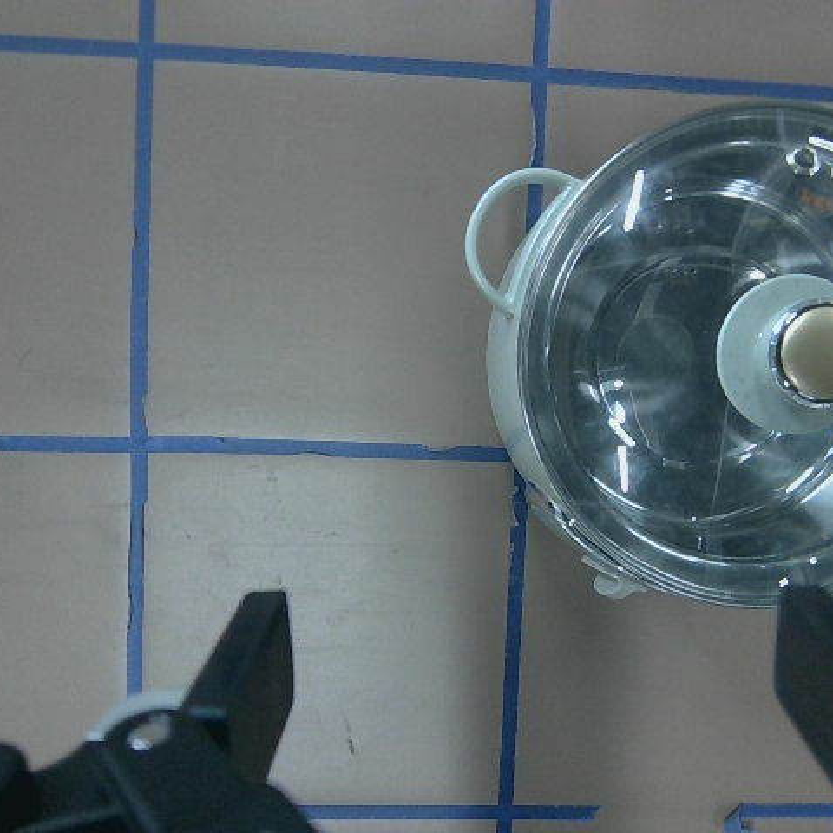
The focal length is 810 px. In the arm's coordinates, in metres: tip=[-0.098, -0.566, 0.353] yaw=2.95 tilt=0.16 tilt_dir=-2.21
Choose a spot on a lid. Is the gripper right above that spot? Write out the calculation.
Lid: pixel (762, 372)
Spot straight below the gripper: (467, 441)
Error right in the picture ≈ 0.117 m
Error up in the picture ≈ 0.043 m
Picture right, in the arm's axes = (cos(yaw), sin(yaw)) = (cos(2.95), sin(2.95)) = (-0.982, 0.190)
Picture up, in the arm's axes = (-sin(yaw), cos(yaw)) = (-0.190, -0.982)
Move = error right * picture right + error up * picture up = 0.117 * (-0.982, 0.190) + 0.043 * (-0.190, -0.982) = (-0.123, -0.020) m
Goal = tip + move = (-0.098, -0.566) + (-0.123, -0.020) = (-0.221, -0.586) m
Distance to move = sqrt((-0.123)^2 + (-0.020)^2) = 0.125 m
Lined up (within 0.02 m)? 0.125 >= 0.02, so no
